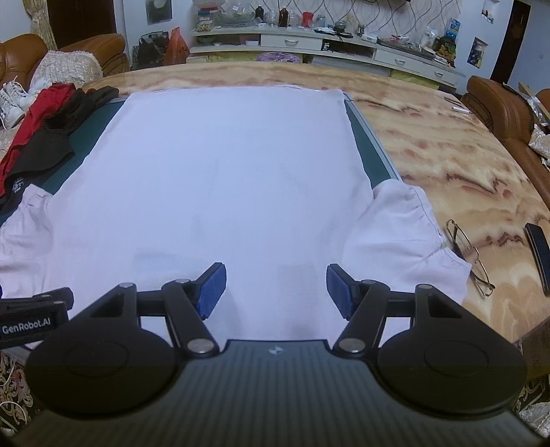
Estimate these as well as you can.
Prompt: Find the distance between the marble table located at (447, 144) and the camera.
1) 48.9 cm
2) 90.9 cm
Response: 1) 48.9 cm

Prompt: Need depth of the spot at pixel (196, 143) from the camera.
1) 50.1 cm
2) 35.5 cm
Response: 2) 35.5 cm

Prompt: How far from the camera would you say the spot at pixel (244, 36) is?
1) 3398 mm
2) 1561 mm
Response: 2) 1561 mm

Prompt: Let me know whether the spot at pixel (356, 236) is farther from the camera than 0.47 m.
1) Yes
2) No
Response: 2) No

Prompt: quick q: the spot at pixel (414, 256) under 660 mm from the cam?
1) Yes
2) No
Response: 1) Yes

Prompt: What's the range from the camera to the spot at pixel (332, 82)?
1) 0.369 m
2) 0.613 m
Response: 2) 0.613 m

